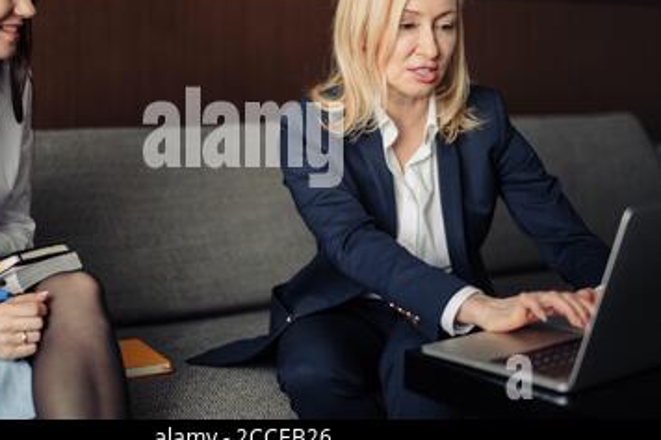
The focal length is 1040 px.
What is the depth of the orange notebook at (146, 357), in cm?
181.6
